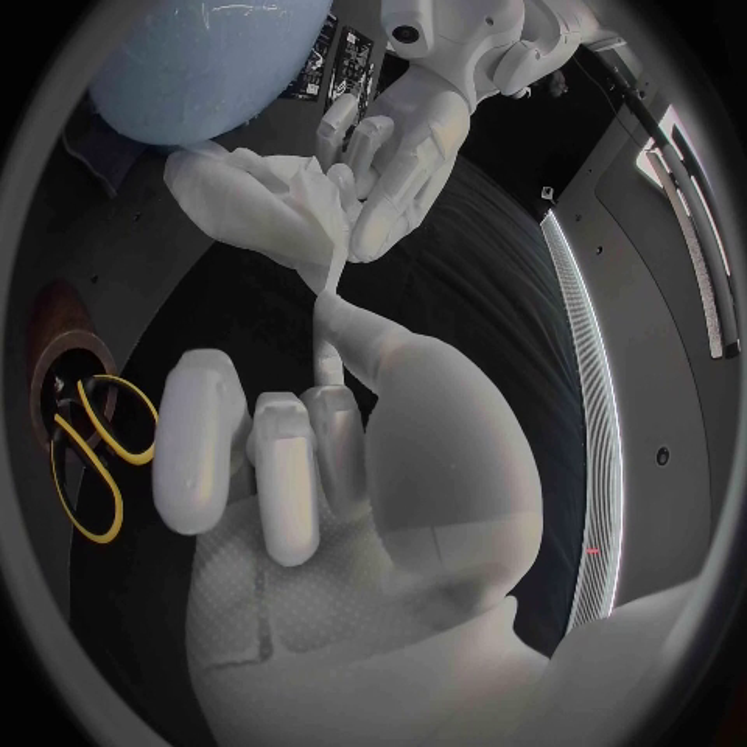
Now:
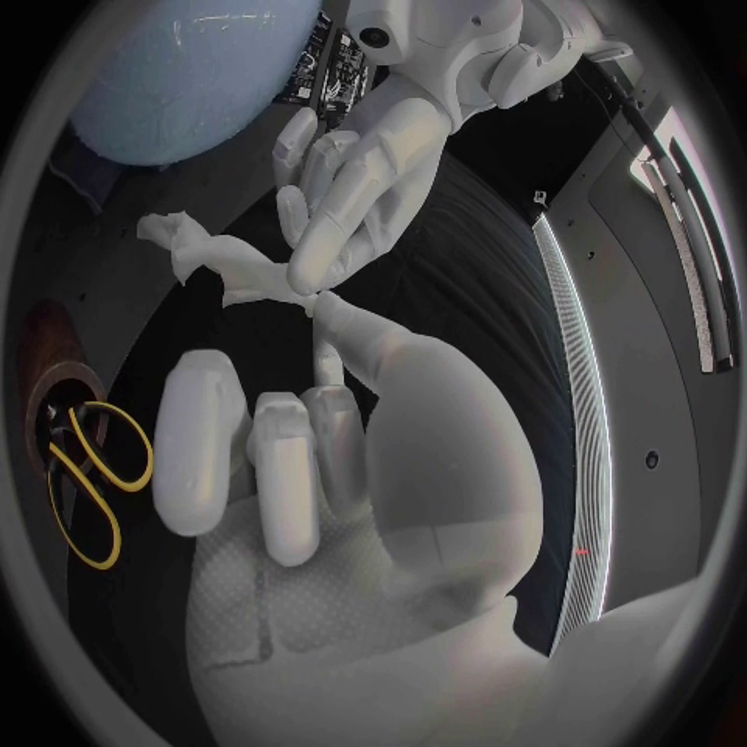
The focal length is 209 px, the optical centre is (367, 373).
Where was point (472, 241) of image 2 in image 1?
[480, 238]
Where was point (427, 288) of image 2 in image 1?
[436, 284]
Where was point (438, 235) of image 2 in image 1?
[446, 232]
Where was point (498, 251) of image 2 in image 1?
[506, 247]
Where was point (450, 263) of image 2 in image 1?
[458, 259]
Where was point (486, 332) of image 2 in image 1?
[495, 327]
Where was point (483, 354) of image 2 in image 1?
[492, 349]
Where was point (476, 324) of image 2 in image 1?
[486, 319]
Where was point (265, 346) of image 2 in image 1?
[274, 340]
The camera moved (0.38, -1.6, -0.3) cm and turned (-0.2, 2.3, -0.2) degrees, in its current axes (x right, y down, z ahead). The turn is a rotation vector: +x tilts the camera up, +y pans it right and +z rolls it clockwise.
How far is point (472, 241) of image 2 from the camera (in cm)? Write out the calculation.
In image 1: (480, 238)
Lens distortion: too large to triangulate
Estimated depth ≈ 110.3 cm
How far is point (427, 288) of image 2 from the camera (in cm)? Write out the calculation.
In image 1: (436, 284)
Lens distortion: too large to triangulate
Estimated depth ≈ 79.7 cm
